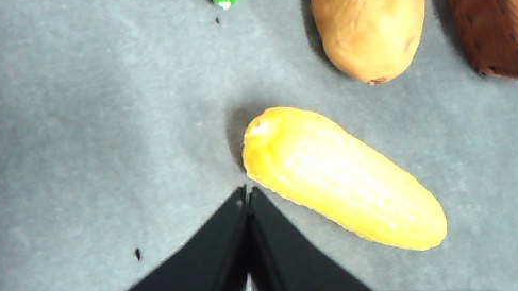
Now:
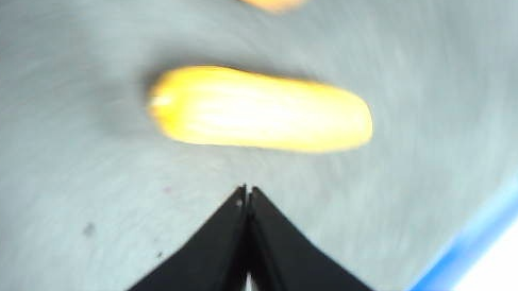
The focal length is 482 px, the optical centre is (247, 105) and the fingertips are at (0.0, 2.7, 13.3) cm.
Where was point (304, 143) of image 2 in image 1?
[374, 230]
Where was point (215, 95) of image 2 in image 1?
[317, 138]
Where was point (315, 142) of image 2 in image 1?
[384, 232]
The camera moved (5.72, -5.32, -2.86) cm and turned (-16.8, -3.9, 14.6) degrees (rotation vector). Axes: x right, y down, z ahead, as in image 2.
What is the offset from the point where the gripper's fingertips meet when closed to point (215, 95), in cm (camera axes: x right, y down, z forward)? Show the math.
In image 1: (317, 138)
Lens distortion: small
With the camera's turn undone = (317, 138) rotated by (16.8, 3.9, -14.6) degrees = (341, -28)
Shift in x = 341 - 215 = 126 px
Pixels from centre = 341 - 247 = 94 px
Depth = (focal length * move right - pixels from centre * move ahead) / shift = (482 * 5.72 - 94 * (-2.86)) / 126 = (2757.04 - (-268.84)) / 126 = 3025.88 / 126 = 24.0 cm
Right of the camera = (x - centre x) * depth / focal length = (215 - 247) * 24.0 / 482 = -1.6 cm
Down from the camera = (y - centre y) * depth / focal length = (95 - 105) * 24.0 / 482 = -0.5 cm
Offset = (right, down, depth) - fingertips = (-1.6, -0.5, 24.0) - (0.0, 2.7, 13.3) = (-1.6, -3.2, 10.7) cm
Is that point where the fingertips would close? no
